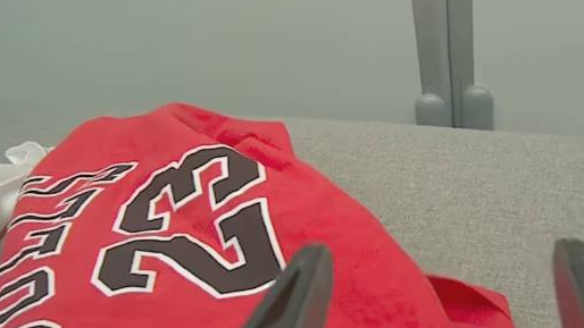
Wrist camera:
Question: Find which of the point at (418, 233) and the point at (391, 277) lies farther from the camera.
Options: the point at (391, 277) | the point at (418, 233)
Answer: the point at (418, 233)

Question: Find which of the point at (541, 32) and the point at (472, 170) lies farther from the camera.
Options: the point at (541, 32) | the point at (472, 170)
Answer: the point at (541, 32)

Question: Find which of the point at (299, 80) and the point at (481, 30) lies farther from the camera.
Options: the point at (481, 30) | the point at (299, 80)
Answer: the point at (299, 80)

Question: What's the as-the-crow-flies distance from the point at (481, 30) to the point at (391, 277)?
Options: 0.880 m | 0.518 m | 0.179 m | 0.304 m
Answer: 0.518 m

